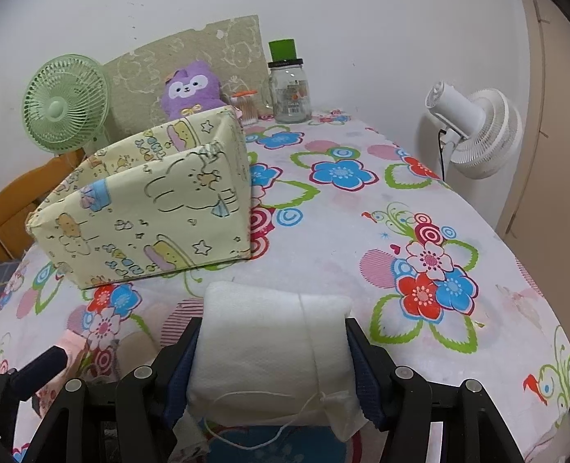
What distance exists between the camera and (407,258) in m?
0.18

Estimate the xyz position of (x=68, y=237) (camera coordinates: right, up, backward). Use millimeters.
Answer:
(-175, 1, -149)

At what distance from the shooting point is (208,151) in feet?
0.46

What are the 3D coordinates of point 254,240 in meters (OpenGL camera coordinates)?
(-0.027, -0.008, -0.218)

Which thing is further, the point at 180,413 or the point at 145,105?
the point at 145,105

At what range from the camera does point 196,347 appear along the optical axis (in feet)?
0.29

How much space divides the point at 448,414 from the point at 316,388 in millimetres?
51

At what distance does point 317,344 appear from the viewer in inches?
3.58

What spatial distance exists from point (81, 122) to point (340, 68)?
0.61m

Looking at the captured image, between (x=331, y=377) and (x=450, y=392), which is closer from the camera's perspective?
(x=450, y=392)

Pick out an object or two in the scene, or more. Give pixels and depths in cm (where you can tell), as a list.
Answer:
- white padded pouch [271, 342]: 9.1 cm
- white fan [476, 133]

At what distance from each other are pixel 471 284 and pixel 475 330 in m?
0.04

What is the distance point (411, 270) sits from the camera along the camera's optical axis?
0.553ft

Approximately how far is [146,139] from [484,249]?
0.37m

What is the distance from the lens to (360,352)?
84mm

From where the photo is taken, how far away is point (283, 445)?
9.2cm

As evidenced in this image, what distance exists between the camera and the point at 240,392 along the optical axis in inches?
3.01

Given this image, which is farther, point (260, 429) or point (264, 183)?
point (264, 183)
